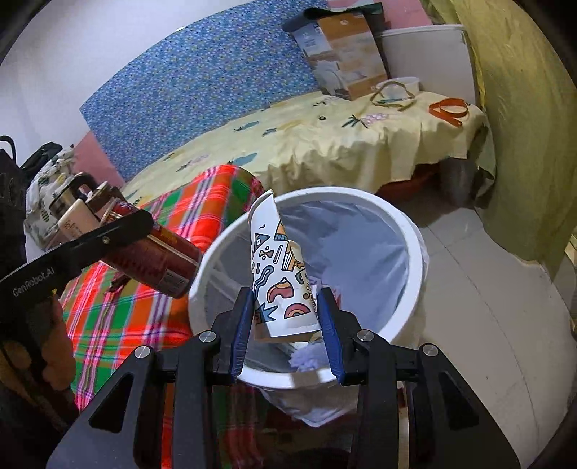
**Question:** Need depth of the surface at 373,98 from the camera. Report lengths in inches. Reply in plain English.
**Answer:** Looks like 30.8 inches.

**Question:** Tell me which of the surface at 310,205 and the surface at 201,154 sits nearer to the lens. Reply in plain English.
**Answer:** The surface at 310,205 sits closer.

**Question:** The surface at 459,187: less than 16 inches from camera? Reply YES or NO.
**Answer:** NO

